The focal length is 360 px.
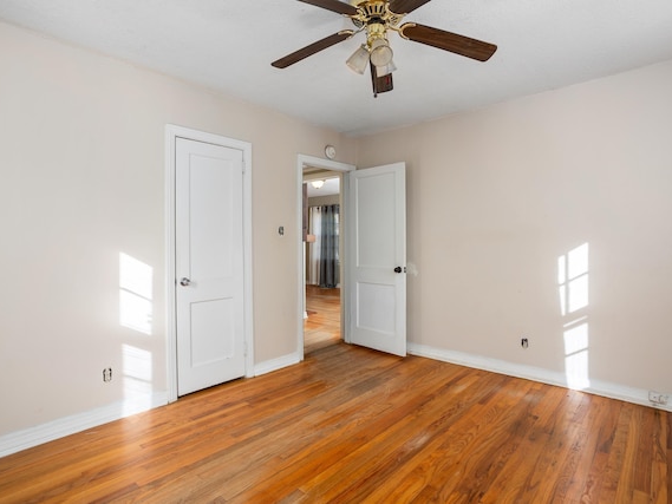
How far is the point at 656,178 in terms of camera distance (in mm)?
2745

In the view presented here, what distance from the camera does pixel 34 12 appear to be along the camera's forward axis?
6.84 feet

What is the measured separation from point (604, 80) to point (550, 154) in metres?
0.65

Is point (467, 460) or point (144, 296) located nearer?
point (467, 460)

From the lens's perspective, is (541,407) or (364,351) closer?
(541,407)

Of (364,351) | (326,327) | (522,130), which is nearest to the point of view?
(522,130)

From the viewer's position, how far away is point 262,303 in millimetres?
3595

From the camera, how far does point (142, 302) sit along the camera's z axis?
273 cm

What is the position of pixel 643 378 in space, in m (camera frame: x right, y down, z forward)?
(2.40, 0.99, 2.80)

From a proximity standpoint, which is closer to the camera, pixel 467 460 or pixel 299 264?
pixel 467 460

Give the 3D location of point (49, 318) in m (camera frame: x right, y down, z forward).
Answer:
(-1.87, 0.43, 2.34)

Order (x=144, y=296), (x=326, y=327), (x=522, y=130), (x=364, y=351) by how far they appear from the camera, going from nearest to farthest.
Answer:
1. (x=144, y=296)
2. (x=522, y=130)
3. (x=364, y=351)
4. (x=326, y=327)

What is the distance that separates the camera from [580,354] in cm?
308

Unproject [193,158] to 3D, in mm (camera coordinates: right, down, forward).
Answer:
(-1211, -789, 3033)

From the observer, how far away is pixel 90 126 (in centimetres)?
250

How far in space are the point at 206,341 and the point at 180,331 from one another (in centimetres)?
27

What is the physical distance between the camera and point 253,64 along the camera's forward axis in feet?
8.83

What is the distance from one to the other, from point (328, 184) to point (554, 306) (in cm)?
594

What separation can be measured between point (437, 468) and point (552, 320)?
6.30 ft

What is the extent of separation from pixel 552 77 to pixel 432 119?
48.4 inches

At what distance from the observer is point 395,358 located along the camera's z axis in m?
4.00

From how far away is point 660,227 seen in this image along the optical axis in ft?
8.95

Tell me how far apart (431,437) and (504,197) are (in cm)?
233
